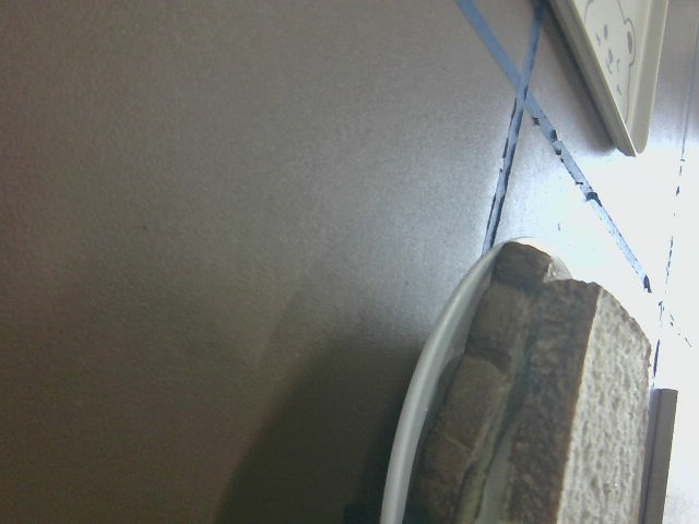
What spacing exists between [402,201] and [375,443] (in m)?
0.09

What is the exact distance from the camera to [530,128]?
26.5cm

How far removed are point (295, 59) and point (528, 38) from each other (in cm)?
16.5

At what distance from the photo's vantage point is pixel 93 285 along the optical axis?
0.11m

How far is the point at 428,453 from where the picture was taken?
149 mm

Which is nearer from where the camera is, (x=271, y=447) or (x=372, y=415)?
(x=271, y=447)

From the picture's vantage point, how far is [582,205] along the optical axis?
1.088 ft

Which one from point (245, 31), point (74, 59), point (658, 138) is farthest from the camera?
point (658, 138)

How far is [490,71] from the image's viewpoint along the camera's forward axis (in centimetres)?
23.2

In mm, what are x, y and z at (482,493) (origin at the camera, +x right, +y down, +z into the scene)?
(36, 62, 137)

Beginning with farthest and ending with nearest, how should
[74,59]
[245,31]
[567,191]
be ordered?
[567,191] > [245,31] > [74,59]

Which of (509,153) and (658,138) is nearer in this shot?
(509,153)

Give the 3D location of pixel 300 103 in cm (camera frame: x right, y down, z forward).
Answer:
(-1.4, -4.7, 14.8)

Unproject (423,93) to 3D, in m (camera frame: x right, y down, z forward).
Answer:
(0.028, -0.065, 0.193)

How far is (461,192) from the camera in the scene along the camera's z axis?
8.55 inches

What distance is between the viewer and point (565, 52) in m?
0.30

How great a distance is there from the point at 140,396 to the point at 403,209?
110mm

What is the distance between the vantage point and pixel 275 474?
147 millimetres

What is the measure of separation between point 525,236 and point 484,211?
0.155 ft

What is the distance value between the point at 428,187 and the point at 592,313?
7.8cm

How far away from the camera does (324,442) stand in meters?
0.16

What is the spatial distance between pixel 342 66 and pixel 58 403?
12.1cm

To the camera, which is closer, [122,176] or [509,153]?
[122,176]
